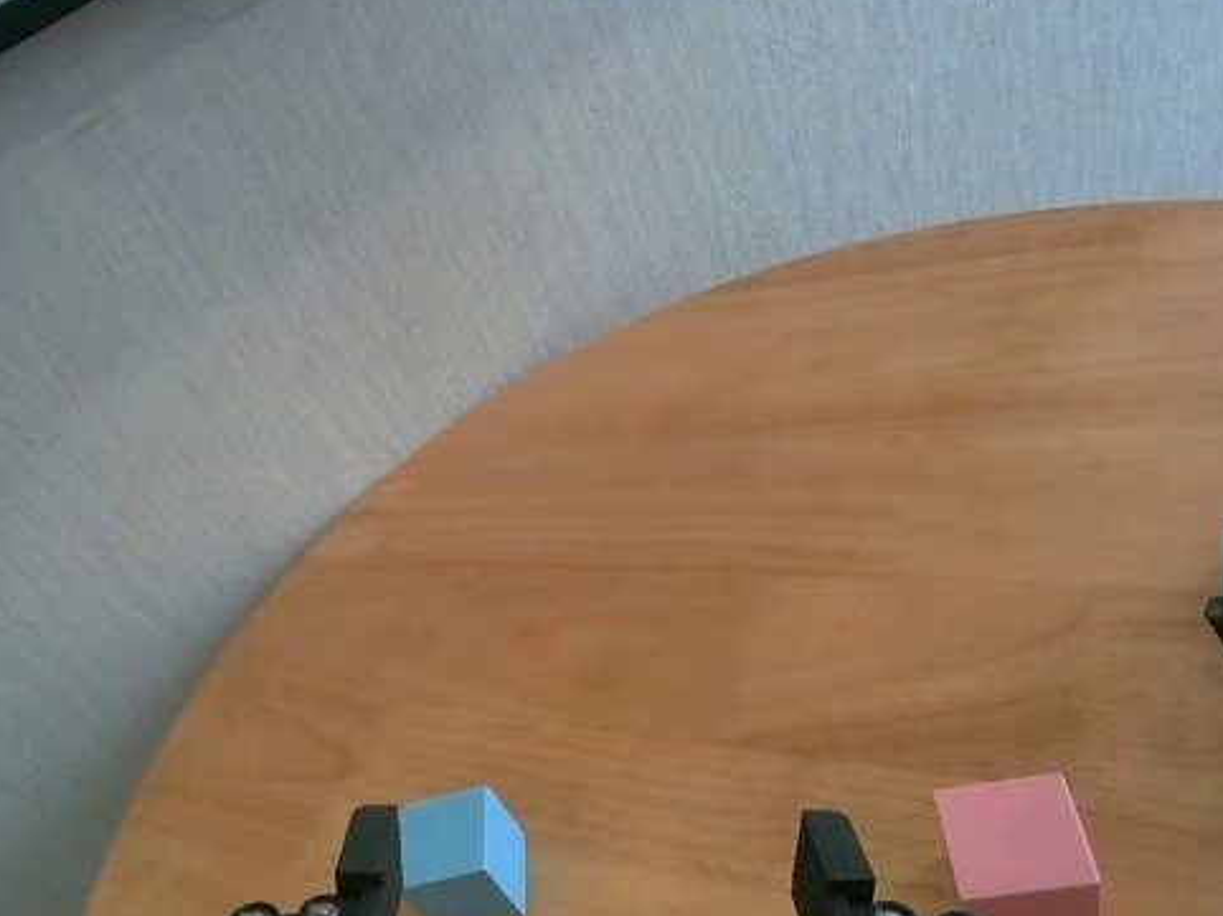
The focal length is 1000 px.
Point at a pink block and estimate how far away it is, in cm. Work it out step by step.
Location: (1013, 830)
Edge pixels: (956, 880), (1089, 849)
Apparent size = sqrt((1089 - 956)^2 + (880 - 849)^2) = 137 px
True size: about 3.0 cm
Depth = focal length * true size / apparent size = 1000 * 3.0 / 137 = 21.9 cm
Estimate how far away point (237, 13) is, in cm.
39.7
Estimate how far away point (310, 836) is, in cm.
36.2
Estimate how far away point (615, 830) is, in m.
0.314
